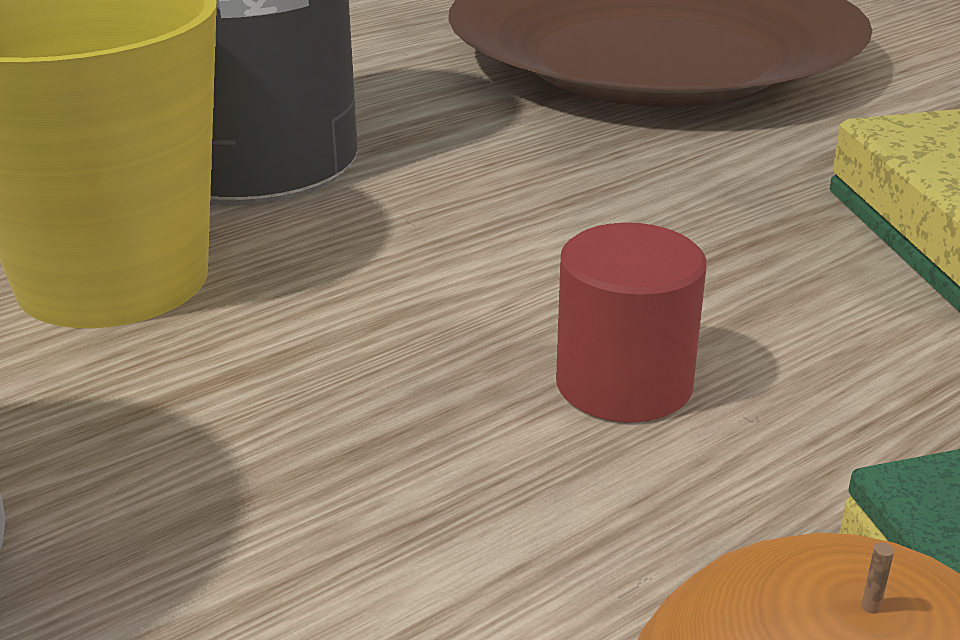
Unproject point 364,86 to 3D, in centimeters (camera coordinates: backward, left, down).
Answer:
(-49.5, 4.7, -9.5)

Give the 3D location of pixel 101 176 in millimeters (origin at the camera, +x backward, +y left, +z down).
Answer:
(-306, 96, -36)

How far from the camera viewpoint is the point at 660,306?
279 millimetres

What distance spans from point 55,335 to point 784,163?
251mm

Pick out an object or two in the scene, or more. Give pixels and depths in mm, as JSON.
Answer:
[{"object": "plate", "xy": [664, 44], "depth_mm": 526}]

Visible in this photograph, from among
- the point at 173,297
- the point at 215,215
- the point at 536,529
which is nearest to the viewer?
the point at 536,529

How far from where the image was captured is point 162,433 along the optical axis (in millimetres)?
294

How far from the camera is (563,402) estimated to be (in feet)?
1.00

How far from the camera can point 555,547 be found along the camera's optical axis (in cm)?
25.9

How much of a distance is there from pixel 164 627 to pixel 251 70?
7.58 inches

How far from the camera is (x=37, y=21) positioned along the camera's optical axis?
348 millimetres

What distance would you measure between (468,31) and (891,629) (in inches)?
14.91

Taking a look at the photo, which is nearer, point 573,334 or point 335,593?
point 335,593

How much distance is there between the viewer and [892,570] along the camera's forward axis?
0.550ft

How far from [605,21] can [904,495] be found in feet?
1.19

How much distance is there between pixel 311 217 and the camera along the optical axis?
15.48 inches

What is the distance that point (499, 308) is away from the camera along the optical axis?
0.34 m

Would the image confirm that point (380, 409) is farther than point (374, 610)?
Yes
